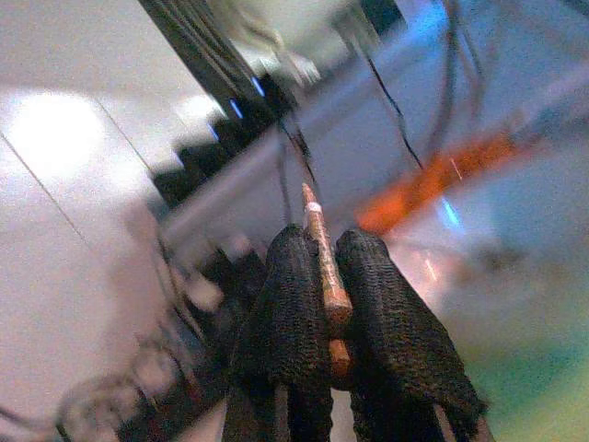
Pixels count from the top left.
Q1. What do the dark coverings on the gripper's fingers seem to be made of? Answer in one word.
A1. Fabric

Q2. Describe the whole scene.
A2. Two dark-covered gripper fingers hold a slim, brown, pencil-like object. Behind them is a blurry, cluttered area with cables, something bright orange and a pale surface with thin dark lines.

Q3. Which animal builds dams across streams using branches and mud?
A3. The beaver

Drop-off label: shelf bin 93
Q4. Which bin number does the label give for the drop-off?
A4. Bin 93

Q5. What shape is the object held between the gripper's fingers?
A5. Thin, with a pointed tip

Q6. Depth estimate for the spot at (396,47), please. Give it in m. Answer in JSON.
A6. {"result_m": 0.512}

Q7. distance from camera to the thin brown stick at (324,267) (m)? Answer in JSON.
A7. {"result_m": 0.082}

